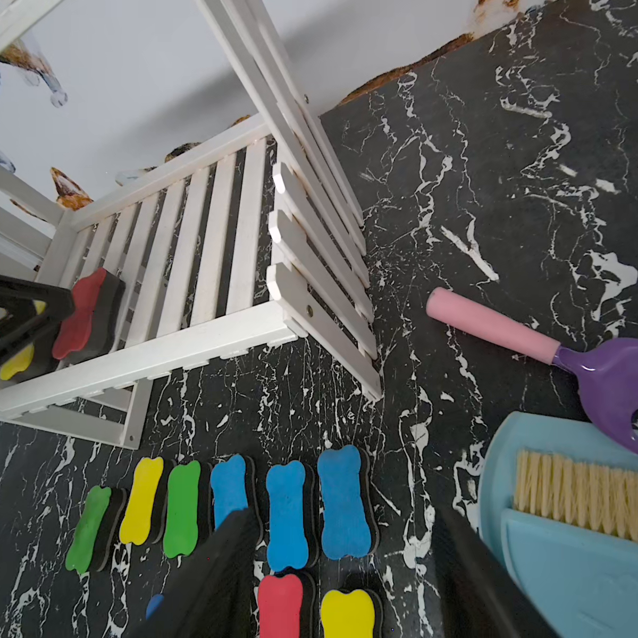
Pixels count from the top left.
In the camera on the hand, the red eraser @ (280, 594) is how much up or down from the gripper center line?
Down by 19.4 centimetres
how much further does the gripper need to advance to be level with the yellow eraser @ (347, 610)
7.6 centimetres
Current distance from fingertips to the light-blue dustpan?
19.5 centimetres
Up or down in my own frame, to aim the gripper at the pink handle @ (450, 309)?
Down
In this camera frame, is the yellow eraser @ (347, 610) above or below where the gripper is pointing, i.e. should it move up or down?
Down
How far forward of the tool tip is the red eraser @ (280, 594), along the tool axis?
8.9 centimetres
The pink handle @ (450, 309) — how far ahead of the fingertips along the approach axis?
20.6 centimetres
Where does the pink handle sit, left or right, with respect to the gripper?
Right
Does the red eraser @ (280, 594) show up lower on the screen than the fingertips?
Yes
